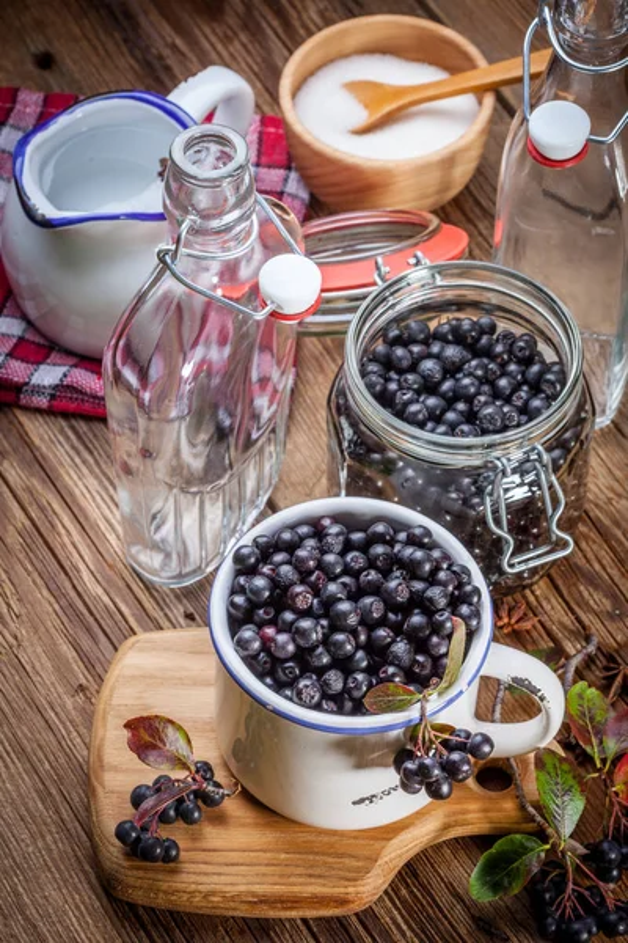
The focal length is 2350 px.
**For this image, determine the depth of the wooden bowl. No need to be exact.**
Approximately 96cm

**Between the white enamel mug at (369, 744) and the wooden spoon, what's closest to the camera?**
The white enamel mug

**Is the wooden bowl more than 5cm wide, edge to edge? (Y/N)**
Y

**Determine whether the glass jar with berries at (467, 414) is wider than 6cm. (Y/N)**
Y

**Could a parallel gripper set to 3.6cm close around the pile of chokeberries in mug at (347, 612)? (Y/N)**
N

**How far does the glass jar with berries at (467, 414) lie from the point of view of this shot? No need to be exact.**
Approximately 85cm

